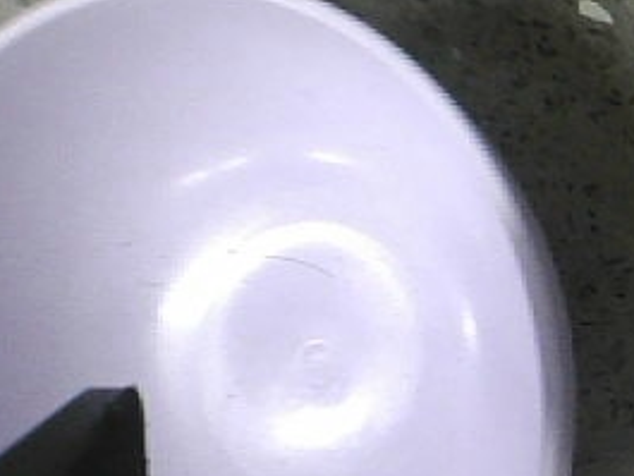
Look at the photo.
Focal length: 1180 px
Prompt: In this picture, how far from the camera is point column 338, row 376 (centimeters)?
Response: 21.1

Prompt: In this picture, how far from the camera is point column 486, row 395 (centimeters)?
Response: 19.3

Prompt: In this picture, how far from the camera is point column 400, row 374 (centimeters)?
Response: 20.5

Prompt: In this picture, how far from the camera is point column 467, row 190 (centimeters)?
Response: 18.5

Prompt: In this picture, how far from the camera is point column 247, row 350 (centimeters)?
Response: 21.9

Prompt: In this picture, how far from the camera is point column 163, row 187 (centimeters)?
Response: 22.1

